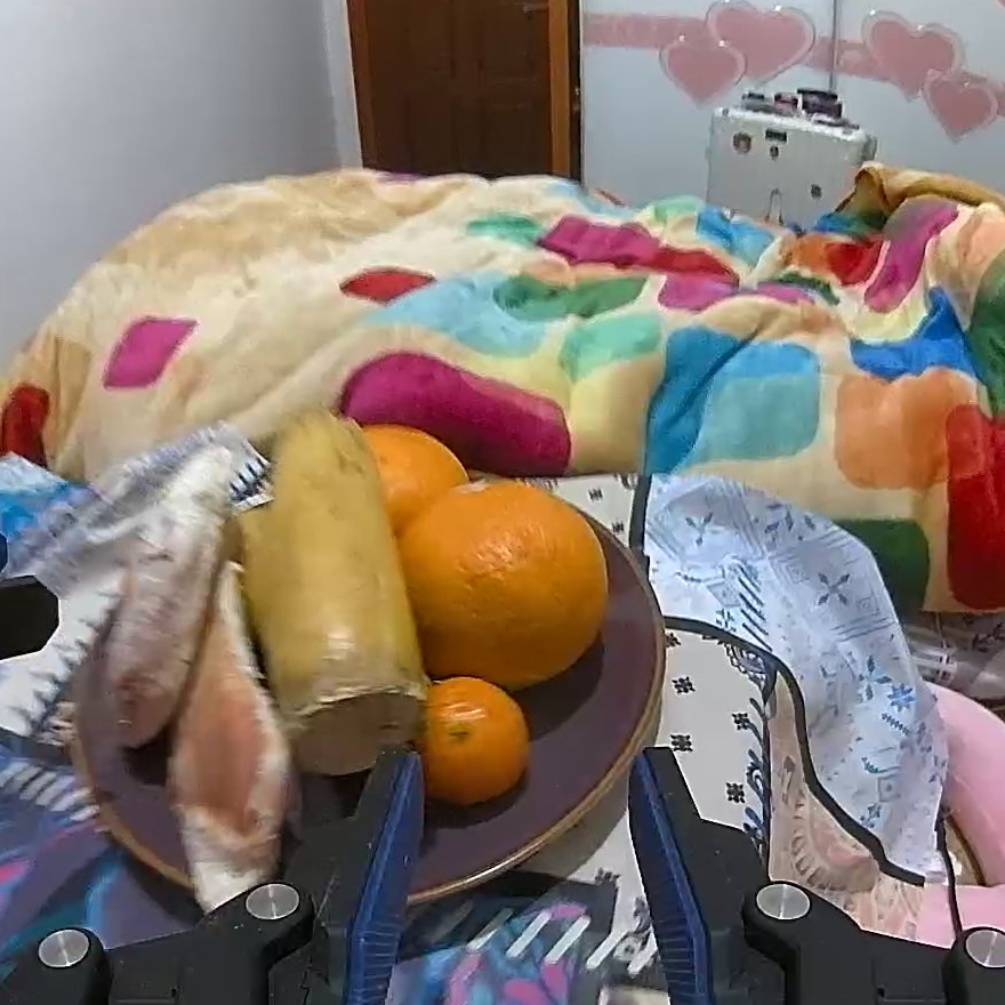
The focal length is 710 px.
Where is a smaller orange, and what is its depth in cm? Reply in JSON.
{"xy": [473, 746], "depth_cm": 17.3}
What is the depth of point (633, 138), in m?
1.63
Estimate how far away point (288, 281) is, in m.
0.60
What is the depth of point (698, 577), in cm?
27.1
